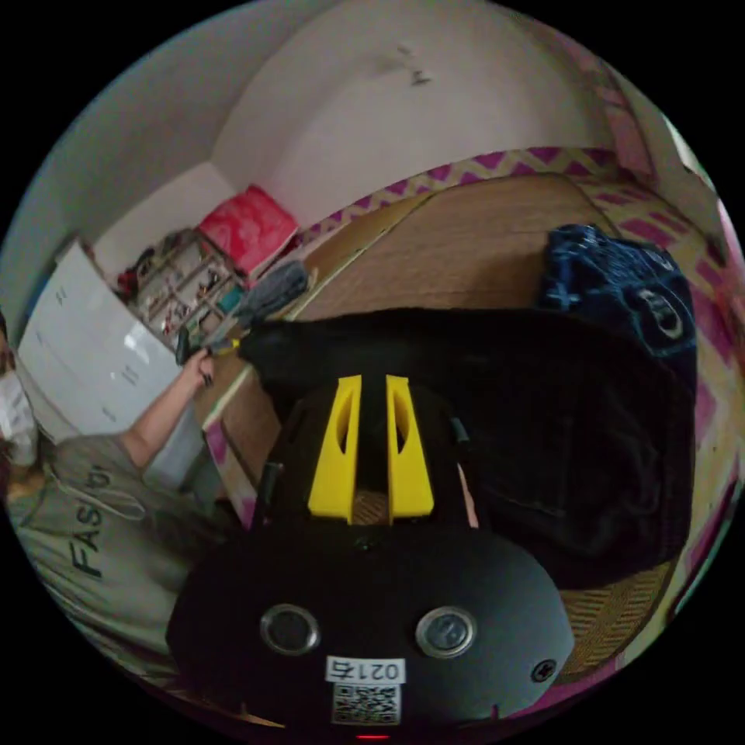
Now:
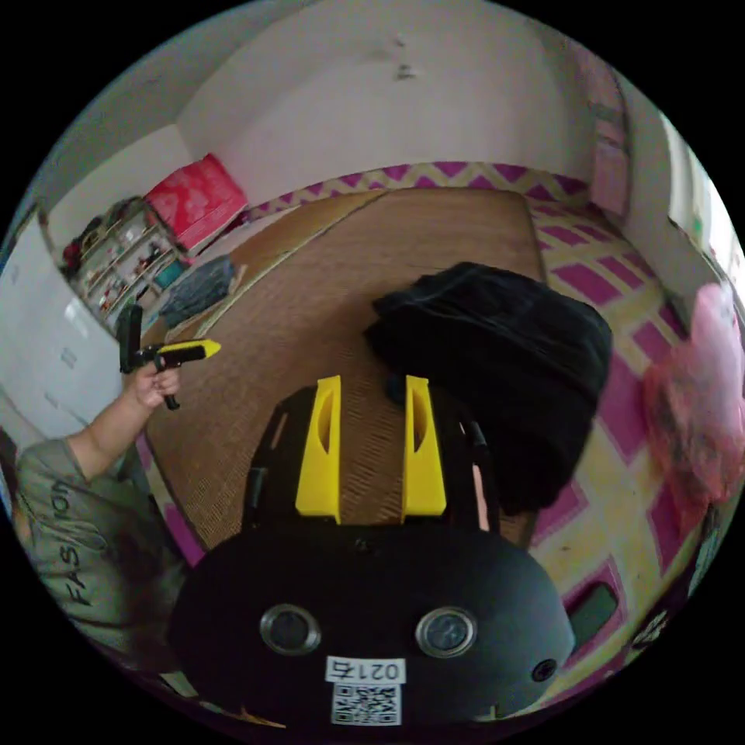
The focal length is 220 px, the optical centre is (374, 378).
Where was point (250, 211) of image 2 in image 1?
[302, 234]
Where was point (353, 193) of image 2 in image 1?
[402, 200]
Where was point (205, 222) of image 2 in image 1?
[260, 248]
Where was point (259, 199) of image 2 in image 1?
[309, 222]
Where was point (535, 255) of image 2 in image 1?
[600, 215]
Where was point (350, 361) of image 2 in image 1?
[477, 305]
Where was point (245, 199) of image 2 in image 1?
[296, 223]
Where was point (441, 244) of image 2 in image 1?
[515, 217]
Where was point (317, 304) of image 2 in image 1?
[415, 274]
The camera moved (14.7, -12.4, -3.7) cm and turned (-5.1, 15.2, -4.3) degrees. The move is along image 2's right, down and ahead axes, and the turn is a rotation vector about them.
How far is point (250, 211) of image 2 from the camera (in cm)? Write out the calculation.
Same point in image 1: (302, 234)
Lens distortion: too large to triangulate
Estimated depth ≈ 212.0 cm
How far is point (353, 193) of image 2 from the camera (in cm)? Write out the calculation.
Same point in image 1: (402, 200)
Lens distortion: too large to triangulate
Estimated depth ≈ 150.0 cm
